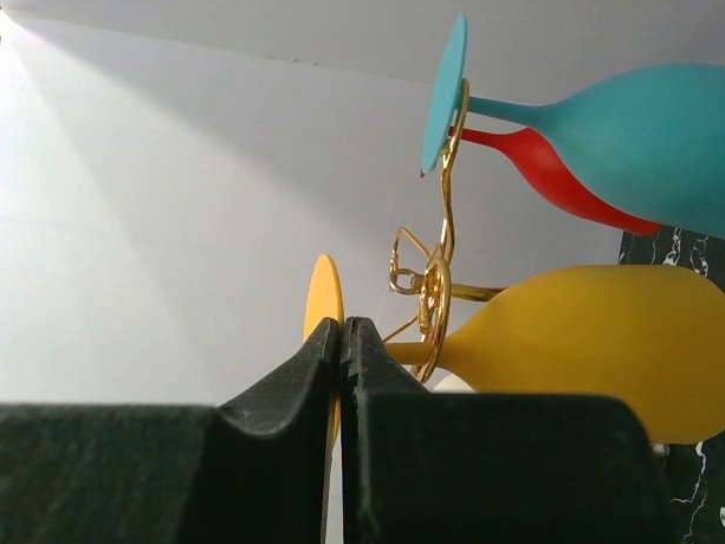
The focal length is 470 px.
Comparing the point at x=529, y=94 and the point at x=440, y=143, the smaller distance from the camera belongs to the point at x=440, y=143.
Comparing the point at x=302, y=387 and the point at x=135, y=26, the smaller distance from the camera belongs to the point at x=302, y=387.
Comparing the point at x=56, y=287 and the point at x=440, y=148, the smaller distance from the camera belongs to the point at x=440, y=148.
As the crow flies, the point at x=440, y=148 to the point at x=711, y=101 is 12.0 cm.
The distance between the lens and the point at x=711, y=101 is 20.1 cm.
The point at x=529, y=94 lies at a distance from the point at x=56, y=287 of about 75.4 cm.
